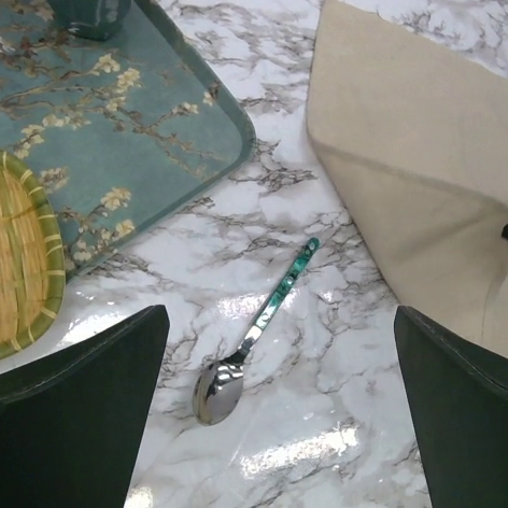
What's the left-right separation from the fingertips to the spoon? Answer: 0.062m to the left
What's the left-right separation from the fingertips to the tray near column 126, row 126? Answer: 0.158m to the left
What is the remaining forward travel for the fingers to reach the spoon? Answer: about 0.062m
